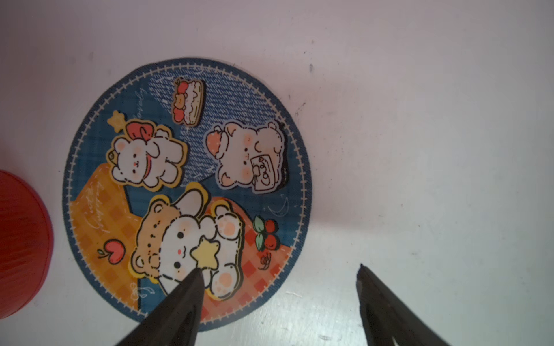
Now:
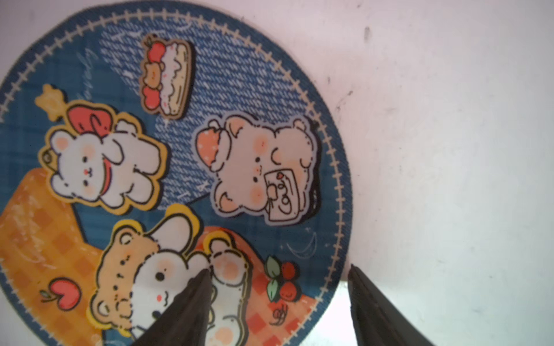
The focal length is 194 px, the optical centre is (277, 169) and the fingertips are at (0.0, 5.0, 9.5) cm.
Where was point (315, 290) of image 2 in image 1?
[290, 241]
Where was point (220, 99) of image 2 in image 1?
[221, 113]
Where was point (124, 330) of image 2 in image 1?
[154, 278]
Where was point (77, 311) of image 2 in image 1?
[121, 264]
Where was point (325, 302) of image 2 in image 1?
[297, 249]
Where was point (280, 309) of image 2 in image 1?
[265, 256]
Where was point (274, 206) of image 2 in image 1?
[258, 180]
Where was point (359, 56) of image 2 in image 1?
[308, 81]
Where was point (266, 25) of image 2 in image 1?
[248, 67]
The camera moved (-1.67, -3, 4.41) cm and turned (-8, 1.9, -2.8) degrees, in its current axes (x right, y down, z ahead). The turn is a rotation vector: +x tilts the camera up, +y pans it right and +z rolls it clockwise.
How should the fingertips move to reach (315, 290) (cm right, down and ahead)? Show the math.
Same point in image 1: (290, 241)
Lens distortion: small
Without the rotation = (290, 241) rotated by (8, -1.9, 2.8) degrees = (280, 212)
Shift in y = 212 - 290 = -78 px
Pixels from centre = 212 - 169 = 43 px
Depth = (focal length * move down - pixels from centre * move ahead) / shift = (194 * (-3) - 43 * 4.41) / (-78) = (-582 - 189.63) / (-78) = -771.63 / (-78) = 9.9 cm
Right of the camera: about 2.0 cm
Down from the camera: about 5.8 cm
Offset = (right, down, depth) - fingertips = (2.0, 5.8, 9.9) - (0.0, 5.0, 9.5) = (2.0, 0.8, 0.4) cm
Would the fingertips close on that exact spot? yes
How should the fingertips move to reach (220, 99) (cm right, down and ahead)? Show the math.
Same point in image 1: (221, 113)
Lens distortion: small
Without the rotation = (221, 113) rotated by (8, -1.9, 2.8) degrees = (214, 78)
Shift in y = 78 - 99 = -21 px
Pixels from centre = 78 - 169 = -91 px
Depth = (focal length * move down - pixels from centre * move ahead) / shift = (194 * (-3) - (-91) * 4.41) / (-21) = (-582 - (-401.31)) / (-21) = -180.69 / (-21) = 8.6 cm
Right of the camera: about -2.5 cm
Down from the camera: about -2.9 cm
Offset = (right, down, depth) - fingertips = (-2.5, -2.9, 8.6) - (0.0, 5.0, 9.5) = (-2.5, -7.9, -0.9) cm
Would the fingertips close on that exact spot? no
